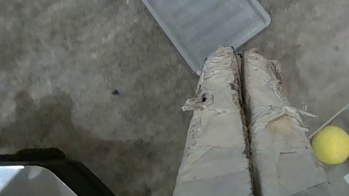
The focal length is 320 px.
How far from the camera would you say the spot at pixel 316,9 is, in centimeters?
The depth is 59.2 centimeters.
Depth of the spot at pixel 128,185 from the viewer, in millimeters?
Depth: 623 millimeters.
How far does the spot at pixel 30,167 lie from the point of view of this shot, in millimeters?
Around 393 millimeters.
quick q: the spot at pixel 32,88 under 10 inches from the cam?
no
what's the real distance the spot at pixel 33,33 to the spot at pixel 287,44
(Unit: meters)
Roughly 0.513 meters in a straight line.
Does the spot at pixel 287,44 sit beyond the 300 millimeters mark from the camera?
yes
